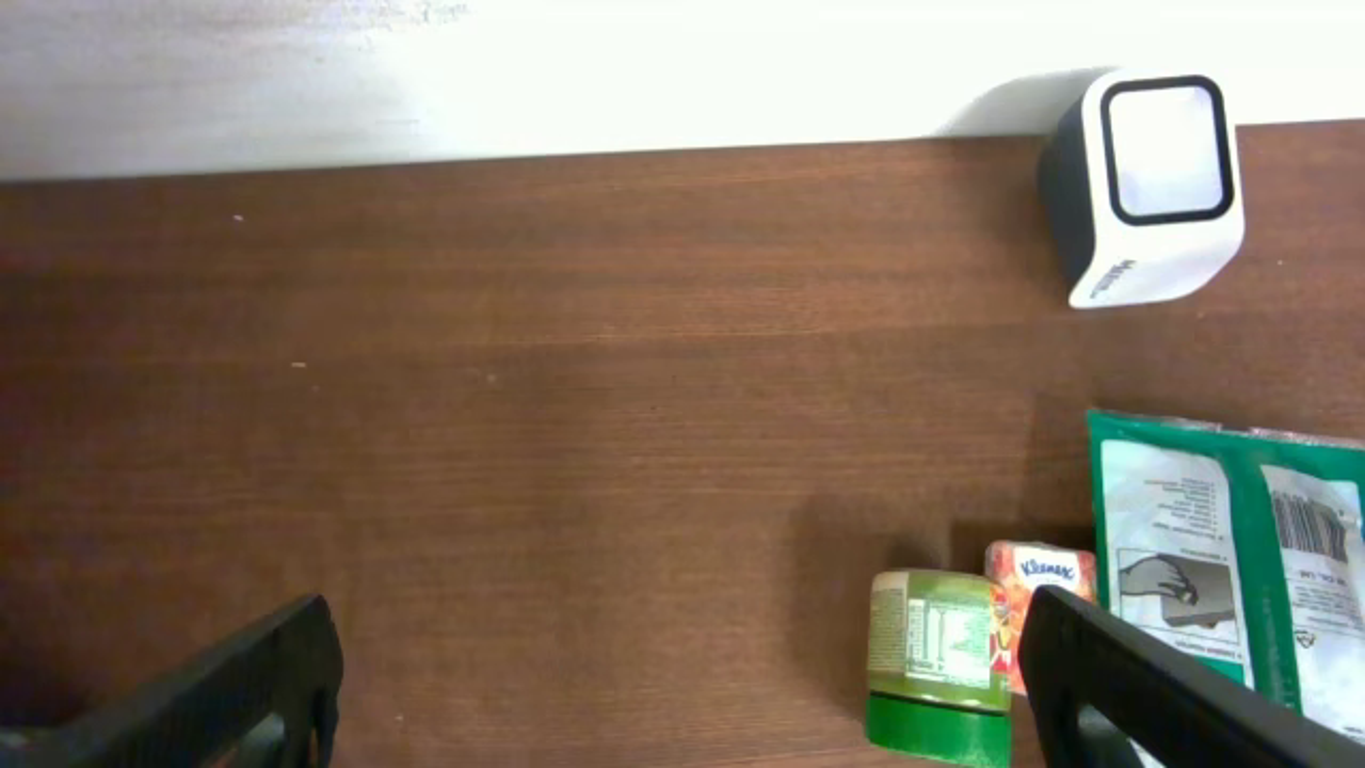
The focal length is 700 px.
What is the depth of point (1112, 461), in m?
0.38
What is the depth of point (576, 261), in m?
0.47
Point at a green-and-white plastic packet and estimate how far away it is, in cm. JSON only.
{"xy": [1229, 551], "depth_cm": 34.9}
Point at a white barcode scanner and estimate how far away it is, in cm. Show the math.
Pixel: (1139, 180)
Edge pixels: (1127, 72), (1152, 301)
Span in the image = sqrt((1152 - 1127)^2 + (301 - 72)^2) = 230 px
Actual span ≈ 14.0 cm
Distance from the camera = focal length * actual span / span in the image = 700 * 14.0 / 230 = 42.6 cm
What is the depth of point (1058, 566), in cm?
37.0
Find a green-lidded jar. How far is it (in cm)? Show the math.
Pixel: (941, 611)
Edge pixels: (868, 666), (1005, 670)
Span in the image = sqrt((1005 - 868)^2 + (670 - 666)^2) = 137 px
Actual span ≈ 6.1 cm
Distance from the camera = focal length * actual span / span in the image = 700 * 6.1 / 137 = 31.2 cm
